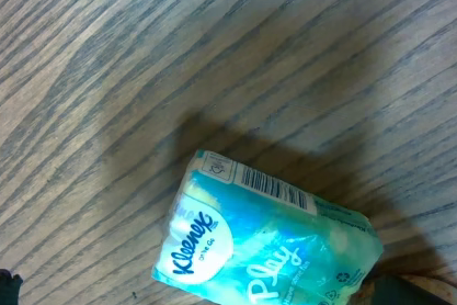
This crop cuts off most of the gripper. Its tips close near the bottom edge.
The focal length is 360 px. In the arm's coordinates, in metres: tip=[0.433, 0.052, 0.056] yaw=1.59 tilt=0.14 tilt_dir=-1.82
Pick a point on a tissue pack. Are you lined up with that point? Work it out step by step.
Tissue pack: pixel (262, 250)
Spot straight below the gripper: (216, 221)
Offset right in the image: about 0.017 m
Offset up in the image: about -0.010 m
Image right, in the arm's axes = (cos(yaw), sin(yaw)) = (cos(1.59), sin(1.59)) = (-0.019, 1.000)
Image up, in the arm's axes = (-sin(yaw), cos(yaw)) = (-1.000, -0.019)
Move = offset right * image right + offset up * image up = 0.017 * (-0.019, 1.000) + (-0.010) * (-1.000, -0.019) = (0.010, 0.017) m
Target = tip + move = (0.433, 0.052) + (0.010, 0.017) = (0.443, 0.069) m
Distance to move = sqrt(0.010^2 + 0.017^2) = 0.01972 m
Lined up (within 0.02 m)? 0.01972 < 0.02, so yes
